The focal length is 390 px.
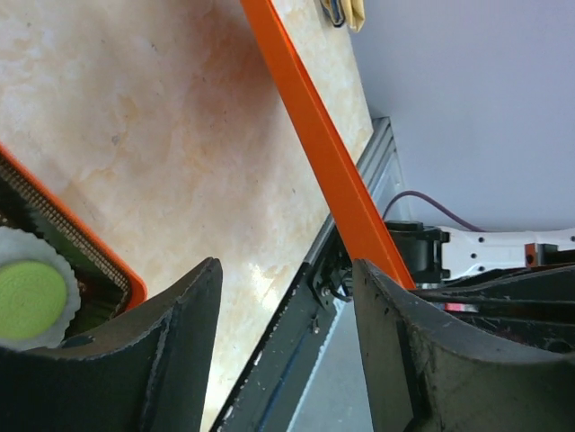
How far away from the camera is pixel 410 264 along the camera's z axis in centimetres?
48.8

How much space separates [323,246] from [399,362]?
45.9 centimetres

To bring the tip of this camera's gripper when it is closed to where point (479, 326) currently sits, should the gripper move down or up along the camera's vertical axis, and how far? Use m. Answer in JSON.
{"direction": "down", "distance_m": 0.038}

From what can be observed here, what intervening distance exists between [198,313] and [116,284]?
0.149 meters

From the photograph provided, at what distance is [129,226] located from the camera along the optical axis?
29.4 centimetres

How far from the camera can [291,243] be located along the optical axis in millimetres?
487

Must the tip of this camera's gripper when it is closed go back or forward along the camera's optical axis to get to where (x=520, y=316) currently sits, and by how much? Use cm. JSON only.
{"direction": "forward", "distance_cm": 4.2}

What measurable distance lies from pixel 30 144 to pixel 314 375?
1.457ft

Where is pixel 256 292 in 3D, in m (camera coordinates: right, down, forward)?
(-0.034, 0.085, 0.429)

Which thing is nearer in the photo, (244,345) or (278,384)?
(244,345)

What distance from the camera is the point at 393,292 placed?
0.106 metres

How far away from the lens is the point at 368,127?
689 mm

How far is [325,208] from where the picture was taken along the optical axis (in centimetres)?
56.1

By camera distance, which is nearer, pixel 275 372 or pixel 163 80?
pixel 163 80

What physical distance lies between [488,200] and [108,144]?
0.749 metres

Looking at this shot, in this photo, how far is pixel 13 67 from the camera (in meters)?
0.224

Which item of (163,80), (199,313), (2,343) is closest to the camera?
(199,313)

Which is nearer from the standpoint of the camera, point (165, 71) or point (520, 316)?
point (520, 316)

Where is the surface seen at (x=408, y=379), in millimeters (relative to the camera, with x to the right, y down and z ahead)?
(25, 34, 80)

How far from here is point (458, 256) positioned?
0.476 metres

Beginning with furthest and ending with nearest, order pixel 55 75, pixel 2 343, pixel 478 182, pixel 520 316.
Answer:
pixel 478 182
pixel 55 75
pixel 2 343
pixel 520 316

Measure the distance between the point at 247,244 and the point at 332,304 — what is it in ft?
0.696

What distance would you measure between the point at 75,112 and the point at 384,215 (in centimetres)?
55.0

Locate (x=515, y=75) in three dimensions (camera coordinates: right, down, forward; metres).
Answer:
(0.368, -0.227, 0.623)

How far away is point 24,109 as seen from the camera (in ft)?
0.756

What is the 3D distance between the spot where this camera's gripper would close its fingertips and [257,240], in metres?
0.280

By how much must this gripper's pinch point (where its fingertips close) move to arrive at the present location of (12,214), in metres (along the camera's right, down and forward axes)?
(-0.151, -0.020, 0.062)
